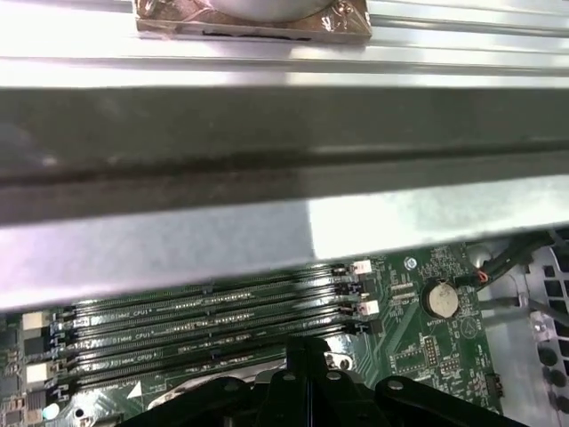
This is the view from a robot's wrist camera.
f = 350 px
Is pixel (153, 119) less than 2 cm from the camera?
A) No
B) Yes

A

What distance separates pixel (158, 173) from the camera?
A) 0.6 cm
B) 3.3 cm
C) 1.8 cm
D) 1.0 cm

B

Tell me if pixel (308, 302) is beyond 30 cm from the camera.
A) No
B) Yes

A

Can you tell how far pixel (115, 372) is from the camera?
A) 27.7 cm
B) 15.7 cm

B

